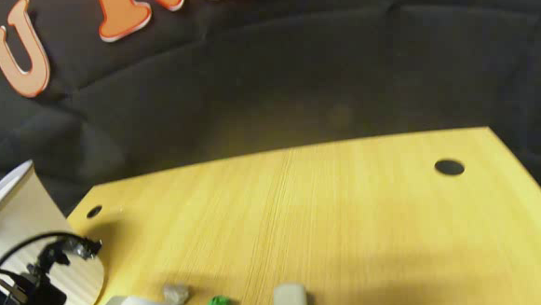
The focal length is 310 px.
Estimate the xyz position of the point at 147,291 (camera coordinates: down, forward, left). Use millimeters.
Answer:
(211, 360, 185)

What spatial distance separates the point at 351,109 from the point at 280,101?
4.88 inches

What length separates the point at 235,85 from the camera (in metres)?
0.50

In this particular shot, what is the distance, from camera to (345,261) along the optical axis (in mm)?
318

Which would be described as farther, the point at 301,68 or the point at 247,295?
the point at 301,68

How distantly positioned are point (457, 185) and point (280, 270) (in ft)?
0.94

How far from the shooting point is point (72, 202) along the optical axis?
72.8 cm

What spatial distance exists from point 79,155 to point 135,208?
0.803 feet

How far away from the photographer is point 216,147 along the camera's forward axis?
0.59 metres

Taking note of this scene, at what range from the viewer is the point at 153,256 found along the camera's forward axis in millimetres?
421

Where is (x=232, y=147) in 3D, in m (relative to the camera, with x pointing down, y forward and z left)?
(-0.012, 0.588, 0.075)

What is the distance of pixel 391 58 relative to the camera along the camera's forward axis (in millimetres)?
441

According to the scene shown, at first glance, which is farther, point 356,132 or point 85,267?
point 356,132

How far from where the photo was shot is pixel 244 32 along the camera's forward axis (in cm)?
43.9

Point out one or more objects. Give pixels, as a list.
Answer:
- garbage bin [11,221]

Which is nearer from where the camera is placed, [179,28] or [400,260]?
[400,260]

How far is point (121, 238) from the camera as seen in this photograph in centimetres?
49.0

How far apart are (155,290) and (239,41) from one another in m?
0.43
